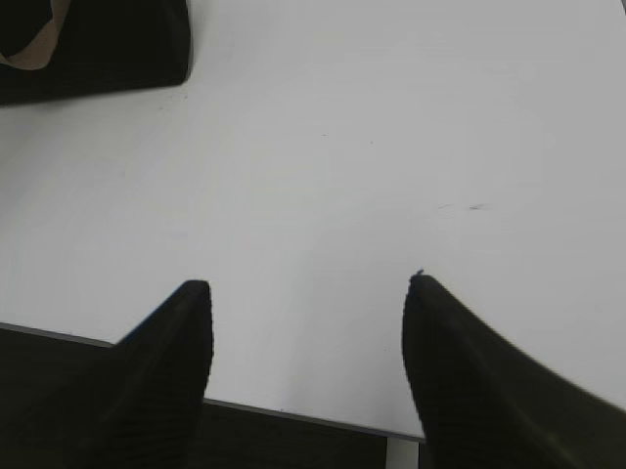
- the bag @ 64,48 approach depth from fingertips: 0.338 m.
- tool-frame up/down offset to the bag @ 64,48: 0.034 m up.
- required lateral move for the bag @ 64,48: Left.
